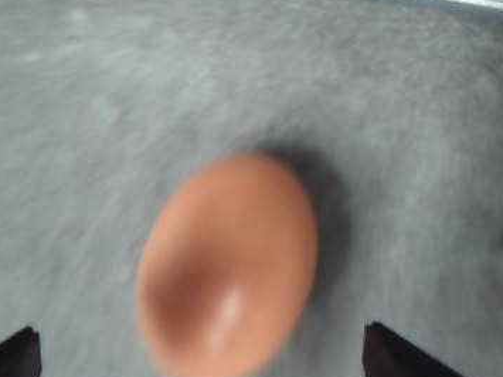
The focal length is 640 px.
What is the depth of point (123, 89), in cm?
20.4
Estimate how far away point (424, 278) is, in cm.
17.2
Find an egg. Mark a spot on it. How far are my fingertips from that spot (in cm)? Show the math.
Where the fingertips would meet: pixel (206, 345), depth ≈ 12.3 cm
Egg: pixel (225, 272), depth ≈ 14.8 cm
Ahead = object depth − fingertip depth = 14.8 − 12.3 = 2.5 cm
Right of the fingertips ≈ 0.5 cm
Down from the fingertips ≈ -1.1 cm
Distance = √(ahead² + right² + down²) = √(2.5² + 0.5² + (-1.1)²) = 2.8 cm
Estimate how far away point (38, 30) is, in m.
0.217
